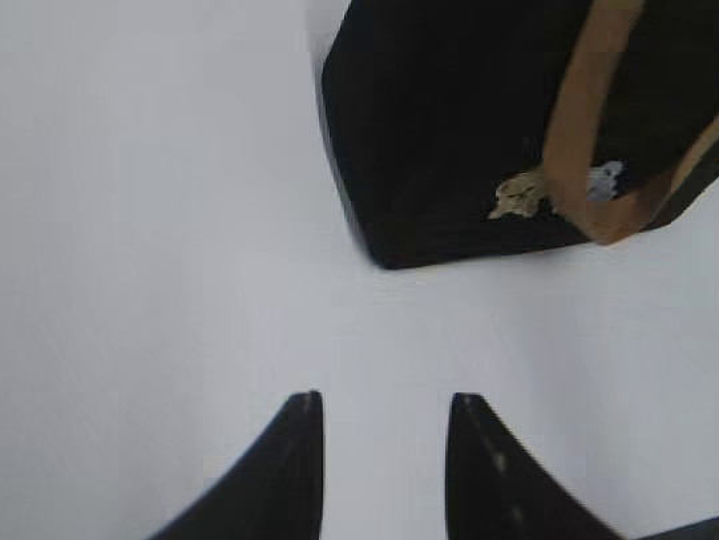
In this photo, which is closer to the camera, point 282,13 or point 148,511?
point 148,511

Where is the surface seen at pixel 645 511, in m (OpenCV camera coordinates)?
(0.136, 0.115, 0.309)

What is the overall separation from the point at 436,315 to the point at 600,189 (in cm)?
9.6

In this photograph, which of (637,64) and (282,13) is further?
(282,13)

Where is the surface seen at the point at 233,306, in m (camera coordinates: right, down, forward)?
(-0.057, 0.016, 0.294)

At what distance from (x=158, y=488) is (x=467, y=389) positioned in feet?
0.461

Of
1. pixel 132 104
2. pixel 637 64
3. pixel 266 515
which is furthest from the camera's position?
pixel 132 104

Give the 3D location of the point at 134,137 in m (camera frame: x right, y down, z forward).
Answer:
(-0.108, -0.064, 0.318)

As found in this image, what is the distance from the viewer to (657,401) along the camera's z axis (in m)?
0.338

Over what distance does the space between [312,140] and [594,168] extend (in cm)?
14.7

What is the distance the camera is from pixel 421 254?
325 millimetres

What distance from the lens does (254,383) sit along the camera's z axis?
28.2 cm

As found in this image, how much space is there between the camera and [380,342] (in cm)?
30.4

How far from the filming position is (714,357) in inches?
14.12

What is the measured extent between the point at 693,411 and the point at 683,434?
15 mm

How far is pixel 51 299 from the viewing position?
0.278 m

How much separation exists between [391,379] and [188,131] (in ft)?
0.517

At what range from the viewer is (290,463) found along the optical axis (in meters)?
0.090

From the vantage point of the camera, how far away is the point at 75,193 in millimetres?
300

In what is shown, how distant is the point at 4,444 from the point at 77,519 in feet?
0.131

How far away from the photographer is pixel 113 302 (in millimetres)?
283

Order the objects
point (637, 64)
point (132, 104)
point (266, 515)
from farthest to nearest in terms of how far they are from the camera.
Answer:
point (132, 104), point (637, 64), point (266, 515)

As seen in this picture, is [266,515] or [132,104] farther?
[132,104]
